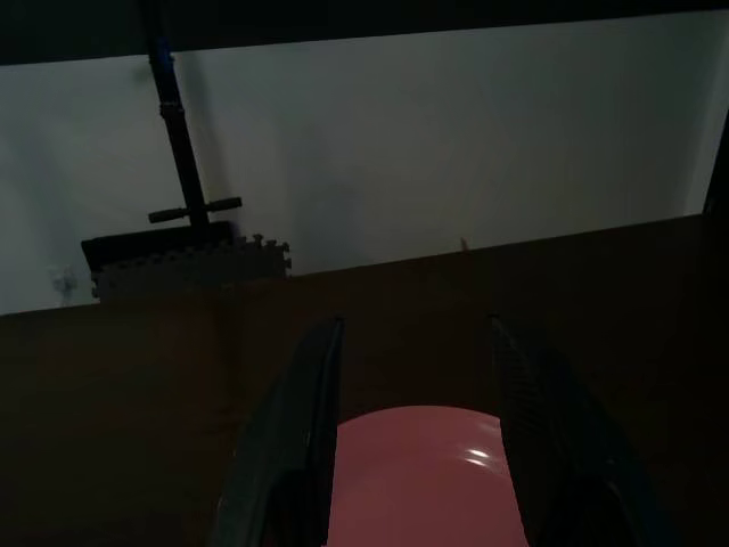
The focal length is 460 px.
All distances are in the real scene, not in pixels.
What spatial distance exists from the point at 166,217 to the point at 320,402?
122.3 cm

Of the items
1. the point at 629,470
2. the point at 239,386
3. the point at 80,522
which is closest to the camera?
the point at 629,470

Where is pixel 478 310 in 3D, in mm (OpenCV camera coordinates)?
(114, 43, 463)

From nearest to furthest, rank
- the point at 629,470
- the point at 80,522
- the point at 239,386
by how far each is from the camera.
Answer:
the point at 629,470, the point at 80,522, the point at 239,386

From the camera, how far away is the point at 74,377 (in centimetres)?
40.8

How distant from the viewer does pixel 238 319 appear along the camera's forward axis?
47.8cm

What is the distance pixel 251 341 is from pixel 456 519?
0.822 ft

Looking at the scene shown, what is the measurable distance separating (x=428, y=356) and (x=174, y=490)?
0.716 ft

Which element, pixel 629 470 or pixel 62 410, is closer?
pixel 629 470

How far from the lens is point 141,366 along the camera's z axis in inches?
16.35

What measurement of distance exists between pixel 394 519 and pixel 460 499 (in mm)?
41

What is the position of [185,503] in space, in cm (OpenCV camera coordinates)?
(-11.0, 14.4, 28.1)

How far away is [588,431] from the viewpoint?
0.229ft

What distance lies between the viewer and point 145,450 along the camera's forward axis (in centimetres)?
32.4

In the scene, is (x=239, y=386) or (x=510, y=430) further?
(x=239, y=386)

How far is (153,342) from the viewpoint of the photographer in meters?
0.451

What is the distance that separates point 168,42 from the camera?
1.088m

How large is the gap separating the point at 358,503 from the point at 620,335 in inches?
11.34

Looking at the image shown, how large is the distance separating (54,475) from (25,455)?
0.123 feet

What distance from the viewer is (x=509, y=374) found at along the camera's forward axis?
0.300 feet

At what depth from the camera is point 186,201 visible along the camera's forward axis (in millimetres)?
1194

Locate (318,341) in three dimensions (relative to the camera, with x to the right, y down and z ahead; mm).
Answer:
(-9, 15, 92)

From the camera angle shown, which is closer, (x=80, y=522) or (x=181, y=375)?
(x=80, y=522)
